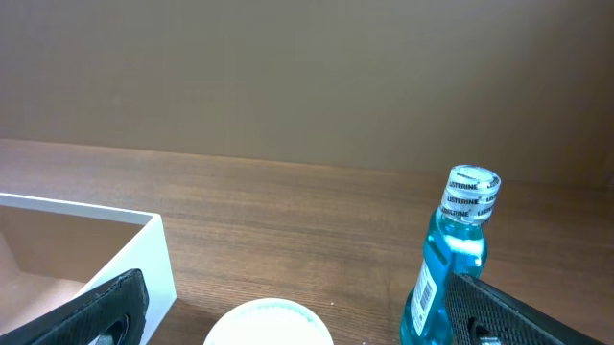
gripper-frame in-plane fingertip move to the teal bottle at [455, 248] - 9.7 centimetres right, 5.7 centimetres down.
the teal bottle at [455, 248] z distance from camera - 19.9 centimetres.
